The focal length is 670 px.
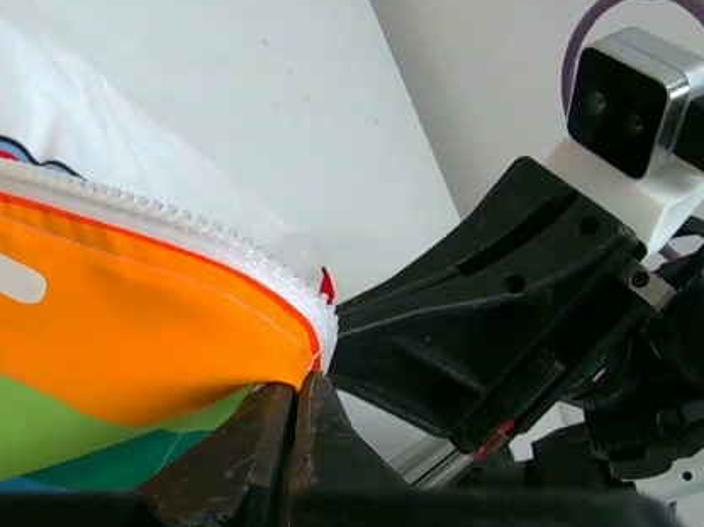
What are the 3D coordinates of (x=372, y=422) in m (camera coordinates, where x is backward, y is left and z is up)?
(-0.541, -0.016, -0.131)

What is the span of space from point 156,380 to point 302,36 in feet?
2.073

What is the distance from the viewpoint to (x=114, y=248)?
13.8cm

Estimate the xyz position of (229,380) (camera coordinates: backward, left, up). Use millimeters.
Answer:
(-131, 24, -23)

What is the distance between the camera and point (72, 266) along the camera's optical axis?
138 millimetres

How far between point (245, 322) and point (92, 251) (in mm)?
37

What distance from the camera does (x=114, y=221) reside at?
0.457 ft

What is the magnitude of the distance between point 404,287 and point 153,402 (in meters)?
0.115

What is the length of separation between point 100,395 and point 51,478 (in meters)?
0.020

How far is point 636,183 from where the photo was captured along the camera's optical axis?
0.811ft

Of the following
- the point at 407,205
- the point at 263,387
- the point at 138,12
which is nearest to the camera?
the point at 263,387

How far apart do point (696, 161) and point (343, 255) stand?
0.386m

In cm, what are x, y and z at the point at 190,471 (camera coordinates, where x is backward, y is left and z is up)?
(-8.6, 2.1, -2.8)

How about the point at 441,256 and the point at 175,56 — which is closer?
the point at 441,256

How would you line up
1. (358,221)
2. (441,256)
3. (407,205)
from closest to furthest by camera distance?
(441,256) < (358,221) < (407,205)

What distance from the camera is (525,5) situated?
33.40 inches

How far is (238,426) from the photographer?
106mm

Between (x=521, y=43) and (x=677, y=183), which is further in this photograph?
(x=521, y=43)

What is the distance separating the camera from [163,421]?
0.132m

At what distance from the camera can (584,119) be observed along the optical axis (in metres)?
0.254

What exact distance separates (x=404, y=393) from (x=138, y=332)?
12.8 cm

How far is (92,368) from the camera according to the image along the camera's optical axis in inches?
5.22

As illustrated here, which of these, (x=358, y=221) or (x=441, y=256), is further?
(x=358, y=221)
